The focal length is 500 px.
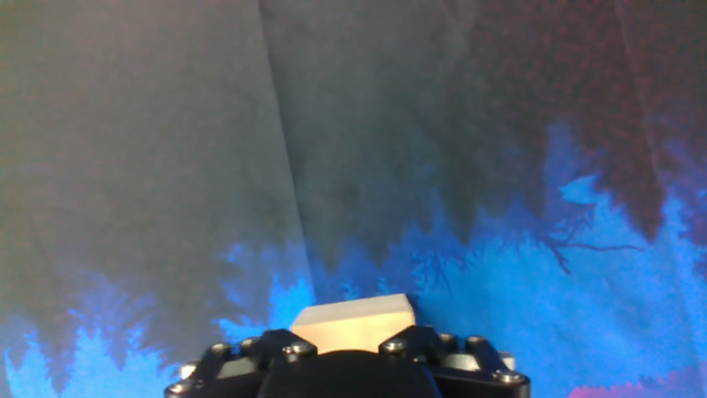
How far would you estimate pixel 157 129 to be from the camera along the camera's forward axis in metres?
0.297

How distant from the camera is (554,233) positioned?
287 mm

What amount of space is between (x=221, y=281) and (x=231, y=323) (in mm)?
25

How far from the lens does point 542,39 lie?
296 mm

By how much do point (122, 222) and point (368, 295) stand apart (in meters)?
0.150

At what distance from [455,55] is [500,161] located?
0.224 feet

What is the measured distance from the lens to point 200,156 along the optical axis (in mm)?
296

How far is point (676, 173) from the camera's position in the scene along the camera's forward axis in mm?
288

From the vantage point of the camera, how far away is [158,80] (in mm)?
299

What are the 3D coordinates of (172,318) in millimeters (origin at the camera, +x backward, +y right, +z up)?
(-289, -106, -72)

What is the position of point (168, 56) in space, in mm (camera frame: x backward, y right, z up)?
(-300, -113, 82)

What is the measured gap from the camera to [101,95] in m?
0.299

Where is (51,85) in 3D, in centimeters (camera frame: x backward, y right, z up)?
(-30.0, -18.3, 6.5)

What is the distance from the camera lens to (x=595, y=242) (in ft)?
0.939

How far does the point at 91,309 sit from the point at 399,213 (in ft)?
0.613

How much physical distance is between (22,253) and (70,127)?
0.079 m

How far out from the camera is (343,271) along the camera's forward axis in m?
0.288

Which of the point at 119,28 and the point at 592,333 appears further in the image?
the point at 119,28

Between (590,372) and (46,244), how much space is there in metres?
0.320
